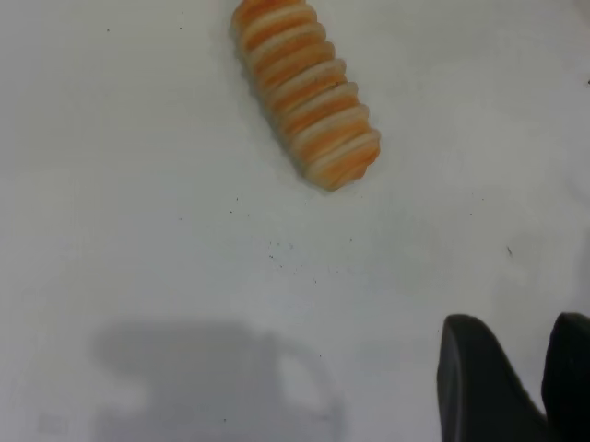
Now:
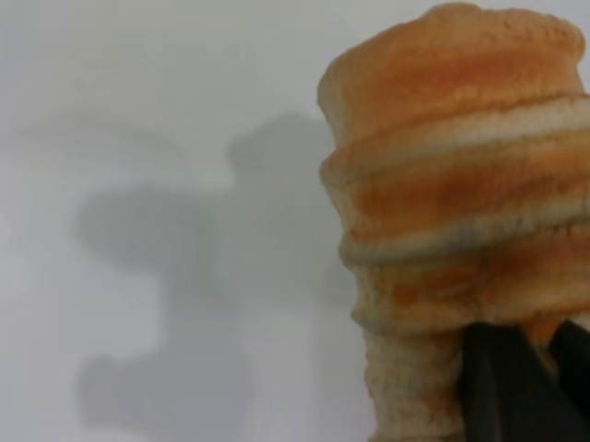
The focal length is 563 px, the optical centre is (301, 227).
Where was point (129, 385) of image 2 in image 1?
[197, 104]
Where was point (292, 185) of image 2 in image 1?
out of view
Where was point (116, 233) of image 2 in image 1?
[175, 24]
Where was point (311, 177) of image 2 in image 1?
out of view
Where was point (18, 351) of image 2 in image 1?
[135, 89]
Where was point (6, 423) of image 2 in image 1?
[135, 127]
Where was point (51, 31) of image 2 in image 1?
out of view
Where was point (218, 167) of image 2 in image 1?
out of view
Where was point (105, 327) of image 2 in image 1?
[178, 74]
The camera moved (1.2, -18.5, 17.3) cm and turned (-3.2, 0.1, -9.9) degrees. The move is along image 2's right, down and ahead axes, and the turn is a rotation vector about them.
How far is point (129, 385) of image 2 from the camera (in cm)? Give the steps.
Same point in image 1: (197, 104)
Lens distortion: small
With the camera's turn undone = (197, 104) rotated by (3.2, -0.1, 9.9) degrees = (220, 54)
Disparity in y = 54 - 385 = -331 px
Pixels from centre = 54 - 227 = -173 px
Depth = (focal length * move down - pixels from centre * move ahead) / disparity = (563 * (-18.5) - (-173) * 17.3) / (-331) = (-10415.5 - (-2992.9)) / (-331) = -7422.6 / (-331) = 22.4 cm
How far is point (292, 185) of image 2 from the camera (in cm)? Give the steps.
Same point in image 1: out of view, so can't triangulate
Depth ~ 24.4 cm
